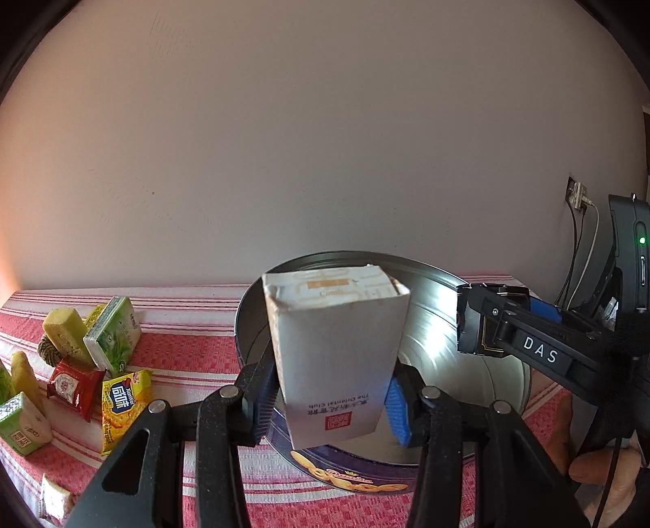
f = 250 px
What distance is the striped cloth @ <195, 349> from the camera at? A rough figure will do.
0.21 m

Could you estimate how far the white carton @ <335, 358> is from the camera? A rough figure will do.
0.08 m

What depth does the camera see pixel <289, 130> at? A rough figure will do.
0.26 m

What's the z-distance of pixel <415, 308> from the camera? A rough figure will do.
0.29 m

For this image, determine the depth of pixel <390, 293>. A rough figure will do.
0.07 m

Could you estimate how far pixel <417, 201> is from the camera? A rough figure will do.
0.34 m

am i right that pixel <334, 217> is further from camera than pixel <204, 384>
yes

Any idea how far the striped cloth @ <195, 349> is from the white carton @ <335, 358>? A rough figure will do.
0.19 m

